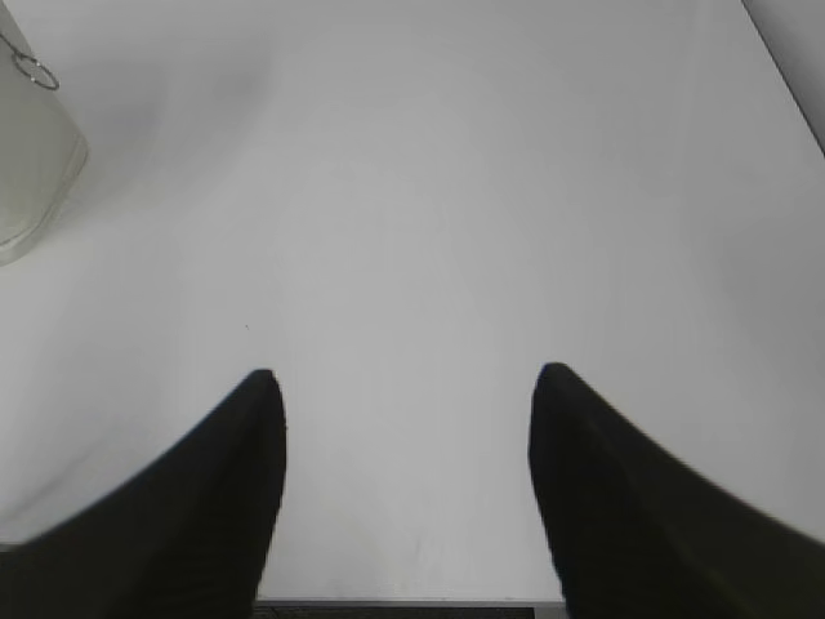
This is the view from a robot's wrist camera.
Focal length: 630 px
The bag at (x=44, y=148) sideways from the fingers: how far?
Answer: Left by 0.223 metres.
Report the distance the bag lies ahead of the fingertips along the gripper's heading.
Answer: Roughly 0.306 metres.
